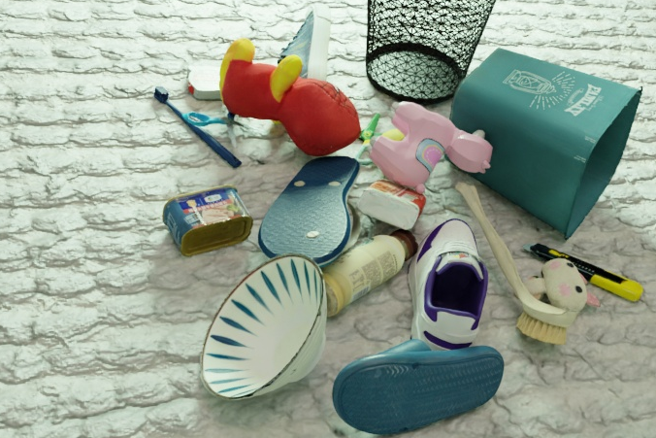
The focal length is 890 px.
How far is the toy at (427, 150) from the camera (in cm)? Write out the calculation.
Edges: (391, 119), (489, 168)
Real size parallel to the image plane ≈ 14.9 cm
Size in pixels = sqrt((489 - 391)^2 + (168 - 119)^2) = 110 px
Depth = focal length * real size / size in pixels = 890 * 14.9 / 110 = 120.6 cm
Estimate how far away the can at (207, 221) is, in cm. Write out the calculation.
Edges: (168, 230), (248, 211)
Real size parallel to the image plane ≈ 10.2 cm
Size in pixels = sqrt((248 - 168)^2 + (230 - 211)^2) = 82 px
Depth = focal length * real size / size in pixels = 890 * 10.2 / 82 = 110.7 cm
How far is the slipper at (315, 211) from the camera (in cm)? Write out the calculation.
Edges: (319, 157), (319, 265)
Real size parallel to the image plane ≈ 14.0 cm
Size in pixels = 265 - 157 = 108 px
Depth = focal length * real size / size in pixels = 890 * 14.0 / 108 = 115.4 cm
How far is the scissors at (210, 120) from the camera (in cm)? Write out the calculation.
Edges: (184, 113), (236, 141)
Real size parallel to the image plane ≈ 8.5 cm
Size in pixels = sqrt((236 - 184)^2 + (141 - 113)^2) = 59 px
Depth = focal length * real size / size in pixels = 890 * 8.5 / 59 = 128.2 cm
